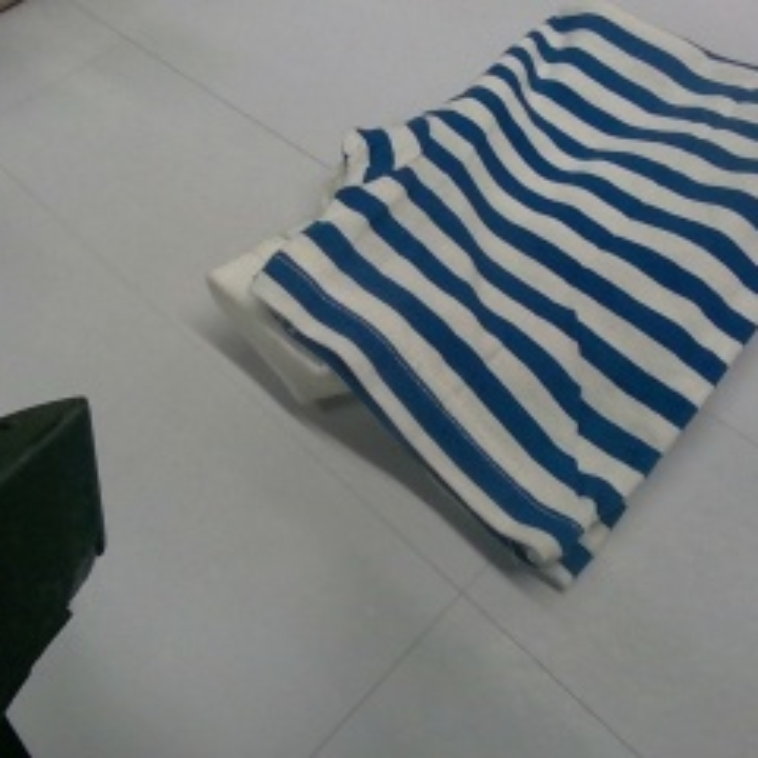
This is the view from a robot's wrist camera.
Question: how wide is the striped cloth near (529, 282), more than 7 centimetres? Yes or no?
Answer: Yes

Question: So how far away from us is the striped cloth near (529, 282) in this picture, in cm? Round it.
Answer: Looks like 22 centimetres.

